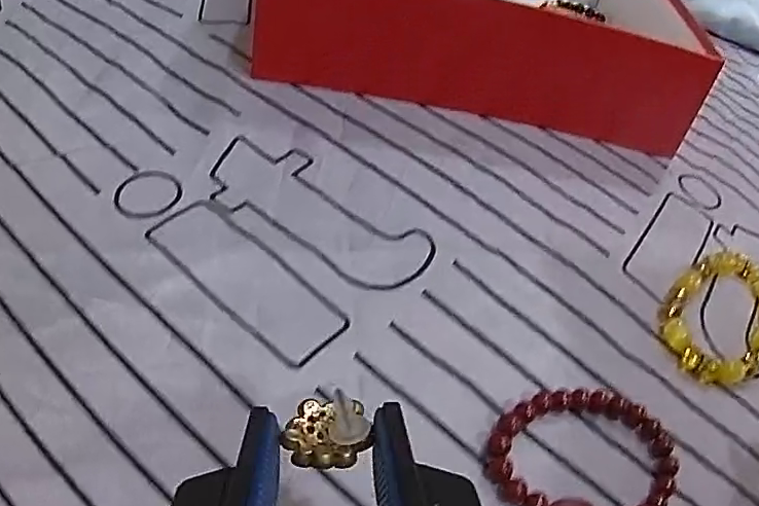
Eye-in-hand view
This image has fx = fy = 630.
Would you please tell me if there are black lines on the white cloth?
Yes, there are.
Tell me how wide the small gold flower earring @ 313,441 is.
Roughly 16 millimeters
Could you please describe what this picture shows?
A gripper with black and blue fingers is at a small gold flower-shaped piece of jewelry on a white cloth with black lines, with a dark red beaded bracelet, a yellow beaded bracelet and a red box nearby.
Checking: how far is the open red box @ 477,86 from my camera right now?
Roughly 287 millimeters
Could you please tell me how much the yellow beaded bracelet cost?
Sorry, the photo can't tell me that.
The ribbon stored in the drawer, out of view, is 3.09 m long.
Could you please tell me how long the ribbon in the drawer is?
The ribbon in the drawer is 3.09 m long.
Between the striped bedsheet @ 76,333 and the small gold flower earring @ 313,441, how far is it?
Roughly 105 millimeters
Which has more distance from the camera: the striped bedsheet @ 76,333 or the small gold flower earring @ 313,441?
The striped bedsheet
